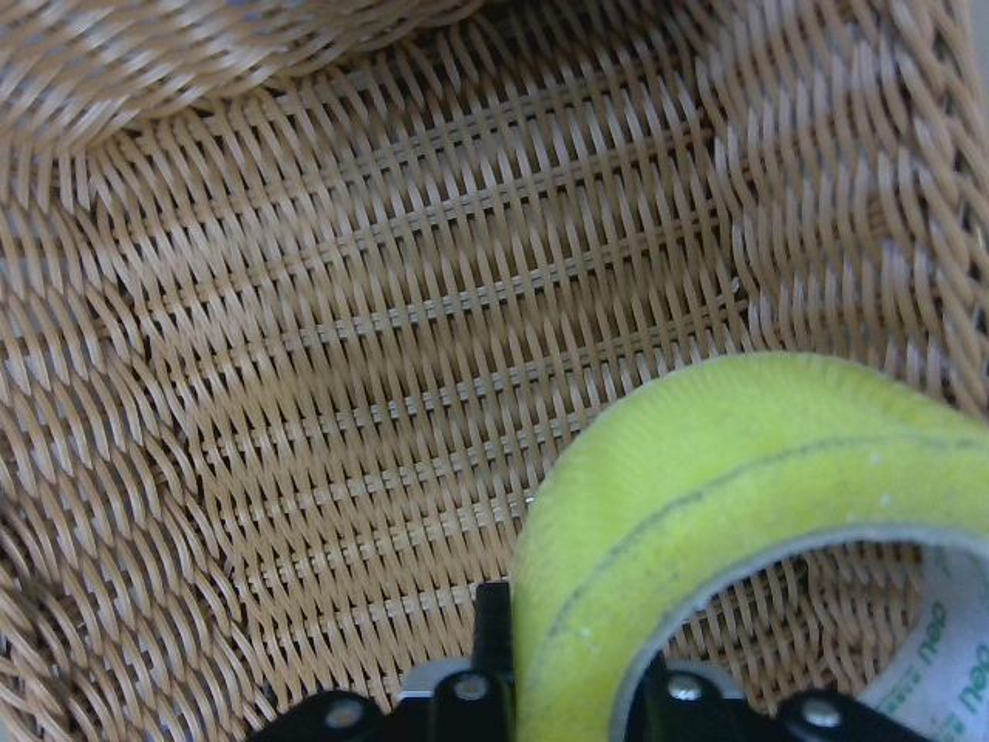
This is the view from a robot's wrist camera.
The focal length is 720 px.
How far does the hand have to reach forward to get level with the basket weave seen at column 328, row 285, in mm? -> 62 mm
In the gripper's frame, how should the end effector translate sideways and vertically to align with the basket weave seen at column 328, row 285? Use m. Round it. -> 0.06 m left, 0.08 m up
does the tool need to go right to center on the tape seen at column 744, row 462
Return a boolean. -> True
